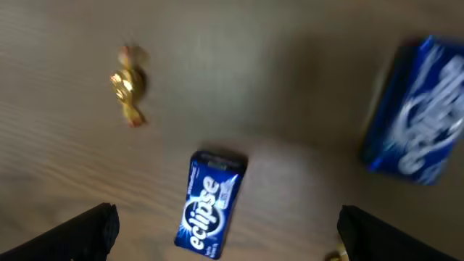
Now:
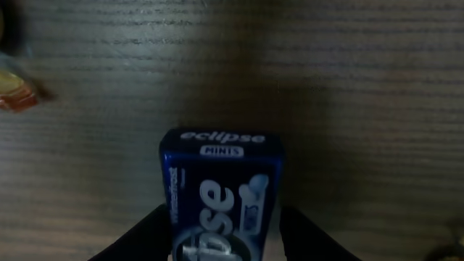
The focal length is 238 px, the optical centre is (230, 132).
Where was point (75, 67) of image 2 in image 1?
[163, 115]
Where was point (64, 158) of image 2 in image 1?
[143, 153]
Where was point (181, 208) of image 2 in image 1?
[194, 187]
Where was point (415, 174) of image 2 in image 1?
[316, 203]
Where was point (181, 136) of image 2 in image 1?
[201, 156]
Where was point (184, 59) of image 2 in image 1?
[211, 122]
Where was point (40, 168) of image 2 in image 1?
[131, 156]
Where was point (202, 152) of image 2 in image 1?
[208, 164]
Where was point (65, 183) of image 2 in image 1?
[139, 166]
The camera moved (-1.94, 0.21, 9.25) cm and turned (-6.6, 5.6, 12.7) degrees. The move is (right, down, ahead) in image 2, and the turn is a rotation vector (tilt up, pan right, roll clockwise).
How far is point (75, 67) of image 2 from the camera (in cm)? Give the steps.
Match in image 1: (163, 115)
Lens distortion: small
Without the rotation = (163, 115) rotated by (6.6, -5.6, -12.7) degrees = (131, 105)
Parallax in x = 131 - 75 = 56 px
Pixels from centre = 131 - 230 = -99 px
Depth = (focal length * move right - pixels from centre * move ahead) / parallax = (238 * (-1.94) - (-99) * 9.25) / 56 = (-461.72 - (-915.75)) / 56 = 454.03 / 56 = 8.1 cm
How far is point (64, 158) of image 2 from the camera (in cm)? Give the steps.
Match in image 1: (143, 153)
Lens distortion: small
Without the rotation = (143, 153) rotated by (6.6, -5.6, -12.7) degrees = (121, 148)
Parallax in x = 121 - 64 = 57 px
Pixels from centre = 121 - 230 = -109 px
Depth = (focal length * move right - pixels from centre * move ahead) / parallax = (238 * (-1.94) - (-109) * 9.25) / 57 = (-461.72 - (-1008.25)) / 57 = 546.53 / 57 = 9.6 cm
